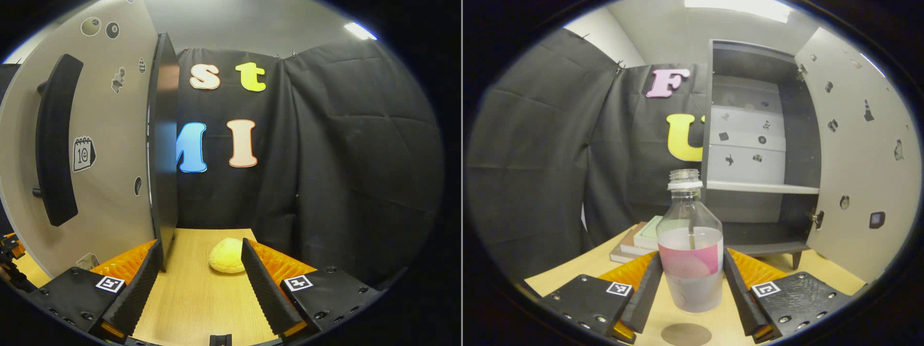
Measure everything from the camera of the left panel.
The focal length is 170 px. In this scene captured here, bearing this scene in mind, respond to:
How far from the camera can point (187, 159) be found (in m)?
0.78

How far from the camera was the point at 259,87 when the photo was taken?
2.789ft

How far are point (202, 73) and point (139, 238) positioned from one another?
0.96 meters

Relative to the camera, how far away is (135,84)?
9.17 inches

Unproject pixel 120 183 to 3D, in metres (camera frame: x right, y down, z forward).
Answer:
(-0.180, 0.019, 0.221)

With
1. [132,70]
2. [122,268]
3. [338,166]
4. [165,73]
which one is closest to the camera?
[122,268]

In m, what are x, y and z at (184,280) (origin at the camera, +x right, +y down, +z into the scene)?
(-0.128, 0.389, 0.397)

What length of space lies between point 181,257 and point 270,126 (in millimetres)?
853

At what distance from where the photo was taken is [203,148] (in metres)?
0.80

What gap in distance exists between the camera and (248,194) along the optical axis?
88.5cm

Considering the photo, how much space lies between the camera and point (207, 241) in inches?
26.40

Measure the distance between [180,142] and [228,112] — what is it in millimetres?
316

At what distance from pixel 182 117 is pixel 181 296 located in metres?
0.86

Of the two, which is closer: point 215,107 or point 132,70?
point 132,70

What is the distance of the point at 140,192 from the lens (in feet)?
0.99

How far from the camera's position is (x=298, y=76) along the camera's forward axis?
0.77 metres

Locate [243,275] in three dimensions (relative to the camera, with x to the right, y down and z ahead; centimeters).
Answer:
(6.0, 38.5, 43.9)

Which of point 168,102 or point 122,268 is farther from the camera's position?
point 168,102

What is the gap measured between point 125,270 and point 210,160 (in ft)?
2.50

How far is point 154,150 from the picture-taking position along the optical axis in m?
0.34

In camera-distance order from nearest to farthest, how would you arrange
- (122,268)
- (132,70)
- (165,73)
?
(122,268)
(132,70)
(165,73)

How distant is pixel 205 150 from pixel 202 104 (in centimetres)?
28.4
